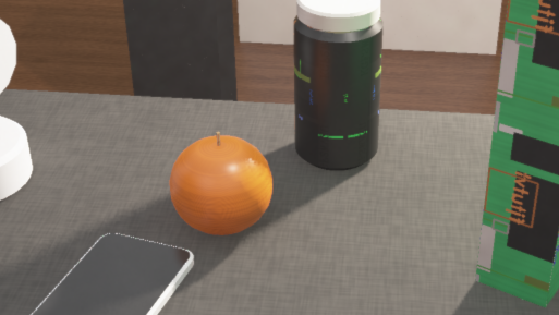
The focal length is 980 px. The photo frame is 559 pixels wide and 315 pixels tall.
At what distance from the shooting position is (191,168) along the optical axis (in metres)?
0.665

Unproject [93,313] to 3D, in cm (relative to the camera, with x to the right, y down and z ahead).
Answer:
(-11.6, 9.7, 62.0)

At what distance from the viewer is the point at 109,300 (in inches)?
24.79

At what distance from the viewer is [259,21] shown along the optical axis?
9.635 ft

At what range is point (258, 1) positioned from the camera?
114.28 inches

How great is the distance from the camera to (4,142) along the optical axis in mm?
742

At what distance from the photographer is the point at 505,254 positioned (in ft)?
2.040

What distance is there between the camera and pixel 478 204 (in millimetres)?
722

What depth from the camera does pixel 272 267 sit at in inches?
26.21

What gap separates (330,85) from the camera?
28.22 inches

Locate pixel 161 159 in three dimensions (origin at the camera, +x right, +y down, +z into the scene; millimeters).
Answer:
(-93, 2, 782)

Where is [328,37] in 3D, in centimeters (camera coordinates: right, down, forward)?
(3.5, -8.6, 69.9)
